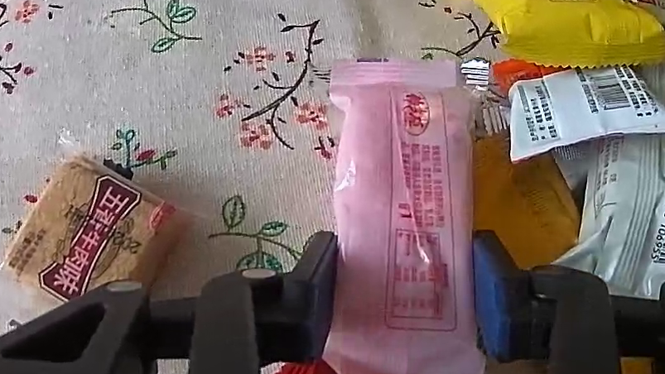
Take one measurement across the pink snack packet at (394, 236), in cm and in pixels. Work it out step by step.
Physical size ≈ 3.1 cm
Opposite edges: (339, 236), (470, 236)
Size in the image = 470 − 339 = 131 px
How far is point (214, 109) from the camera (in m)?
0.19
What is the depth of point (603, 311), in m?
0.09
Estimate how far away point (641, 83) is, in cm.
17.9
